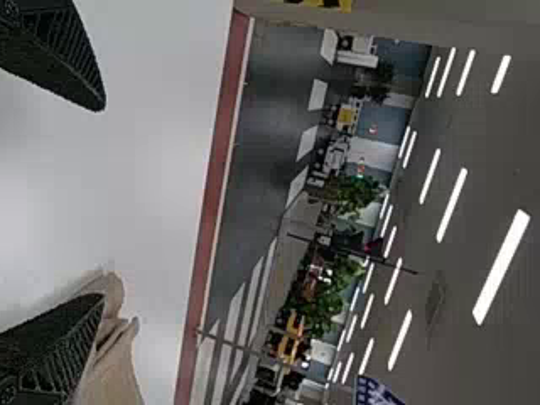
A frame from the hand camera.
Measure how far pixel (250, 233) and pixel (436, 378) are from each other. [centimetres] About 292.2 cm
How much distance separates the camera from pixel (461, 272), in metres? About 4.868 m
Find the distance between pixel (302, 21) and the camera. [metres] About 2.375 m
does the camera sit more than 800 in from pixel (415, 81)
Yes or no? No
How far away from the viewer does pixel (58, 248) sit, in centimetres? About 28.2 cm
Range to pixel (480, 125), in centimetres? About 584.9 cm
